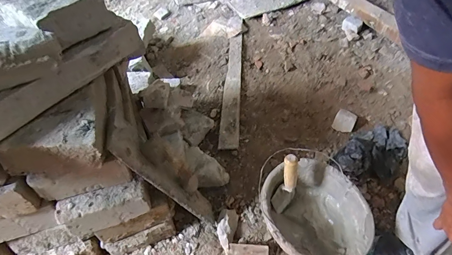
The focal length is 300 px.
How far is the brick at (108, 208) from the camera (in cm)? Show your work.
Endpoints: (57, 221), (149, 194)
Actual size ≈ 23.6 cm
Size in pixels = √((149 − 57)² + (221 − 194)²) = 96 px
Depth = focal length × actual size ÷ size in pixels = 300 × 23.6 ÷ 96 = 73.8 cm
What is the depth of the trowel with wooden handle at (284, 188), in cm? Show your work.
Endpoints: (296, 156), (277, 213)
Actual size ≈ 16.5 cm
Size in pixels = √((296 − 277)² + (213 − 156)²) = 60 px
Depth = focal length × actual size ÷ size in pixels = 300 × 16.5 ÷ 60 = 82.5 cm
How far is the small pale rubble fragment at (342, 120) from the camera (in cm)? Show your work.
Endpoints: (349, 111), (340, 131)
Actual size ≈ 9.0 cm
Size in pixels = √((349 − 340)² + (131 − 111)²) = 22 px
Depth = focal length × actual size ÷ size in pixels = 300 × 9.0 ÷ 22 = 122.7 cm
